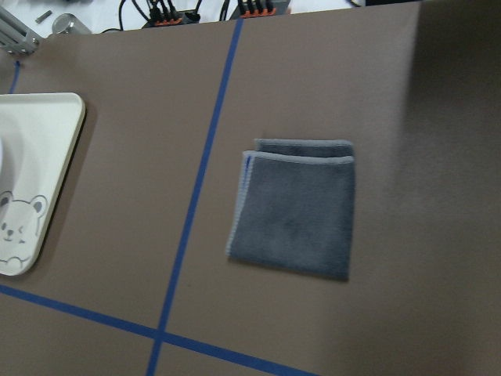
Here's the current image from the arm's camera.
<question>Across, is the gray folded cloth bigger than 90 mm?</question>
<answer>yes</answer>
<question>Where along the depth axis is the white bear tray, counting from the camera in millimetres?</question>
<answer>545 mm</answer>
